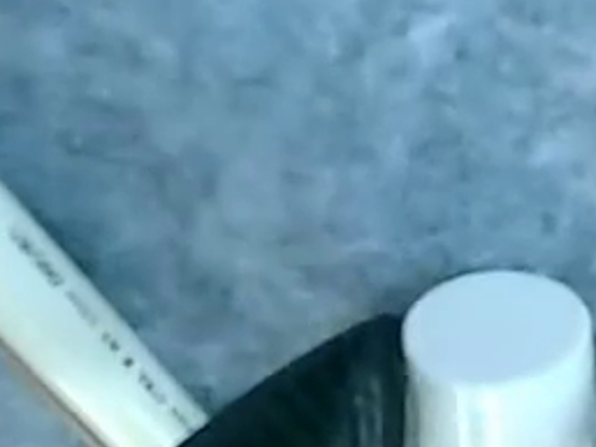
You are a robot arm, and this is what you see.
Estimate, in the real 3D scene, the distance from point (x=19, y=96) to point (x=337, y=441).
5 centimetres.
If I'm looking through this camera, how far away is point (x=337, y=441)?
11 centimetres.
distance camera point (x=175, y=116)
11 centimetres.
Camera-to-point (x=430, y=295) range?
11 centimetres.
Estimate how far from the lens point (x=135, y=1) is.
11 centimetres.
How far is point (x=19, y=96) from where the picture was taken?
11 centimetres.
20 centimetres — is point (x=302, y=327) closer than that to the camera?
Yes.
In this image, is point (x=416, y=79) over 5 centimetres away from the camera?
Yes.
